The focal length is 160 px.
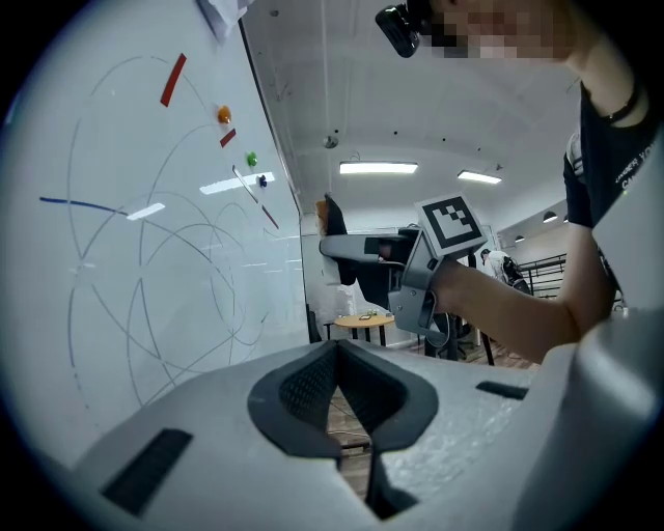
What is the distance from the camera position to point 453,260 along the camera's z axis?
0.497ft

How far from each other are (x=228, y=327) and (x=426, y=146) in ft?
12.718

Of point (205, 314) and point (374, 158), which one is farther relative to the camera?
point (374, 158)

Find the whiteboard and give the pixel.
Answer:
[156,259]

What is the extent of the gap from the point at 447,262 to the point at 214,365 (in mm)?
279

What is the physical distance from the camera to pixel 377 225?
126.41 inches

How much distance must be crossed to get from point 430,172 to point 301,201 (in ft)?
9.723

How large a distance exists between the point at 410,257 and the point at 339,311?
291.5cm

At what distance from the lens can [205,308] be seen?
0.138m

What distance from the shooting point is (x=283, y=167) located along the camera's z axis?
1.892 ft

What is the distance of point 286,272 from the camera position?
51.9cm

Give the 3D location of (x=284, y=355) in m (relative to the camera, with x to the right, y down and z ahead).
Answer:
(-0.028, 0.053, 0.081)

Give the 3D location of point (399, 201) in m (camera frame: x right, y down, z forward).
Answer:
(1.516, -1.438, 3.300)

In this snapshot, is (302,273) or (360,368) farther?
(302,273)

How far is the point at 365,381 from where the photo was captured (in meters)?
0.072

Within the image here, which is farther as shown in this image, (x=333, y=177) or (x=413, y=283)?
(x=333, y=177)

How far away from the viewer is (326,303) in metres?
2.933

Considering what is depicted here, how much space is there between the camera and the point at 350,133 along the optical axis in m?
2.235
